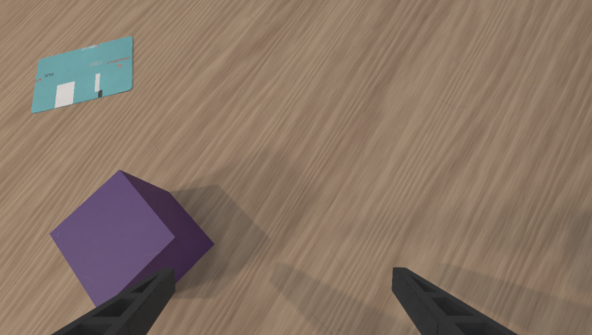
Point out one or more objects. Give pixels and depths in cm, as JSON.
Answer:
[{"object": "card", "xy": [83, 75], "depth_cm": 22.9}, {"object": "block", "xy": [128, 237], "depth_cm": 13.2}]

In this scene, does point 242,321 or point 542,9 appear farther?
point 542,9

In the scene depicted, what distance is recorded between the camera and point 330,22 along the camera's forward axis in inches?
8.64

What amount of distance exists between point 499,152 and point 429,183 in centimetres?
4.5

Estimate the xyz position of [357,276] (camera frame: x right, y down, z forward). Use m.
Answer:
(0.034, 0.061, 0.162)

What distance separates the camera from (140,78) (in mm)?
222

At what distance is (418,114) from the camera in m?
0.189

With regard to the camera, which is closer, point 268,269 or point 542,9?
point 268,269

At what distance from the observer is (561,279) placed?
15.2 centimetres

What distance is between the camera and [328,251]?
0.168 m

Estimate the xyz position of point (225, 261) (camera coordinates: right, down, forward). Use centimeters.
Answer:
(-4.3, 5.7, 17.2)

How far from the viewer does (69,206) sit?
194 millimetres

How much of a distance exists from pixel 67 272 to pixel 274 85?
0.184 meters

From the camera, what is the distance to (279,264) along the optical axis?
0.168 meters

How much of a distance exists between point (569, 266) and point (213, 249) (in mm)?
192

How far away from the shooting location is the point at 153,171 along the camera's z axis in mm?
196

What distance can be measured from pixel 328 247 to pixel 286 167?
0.056 metres
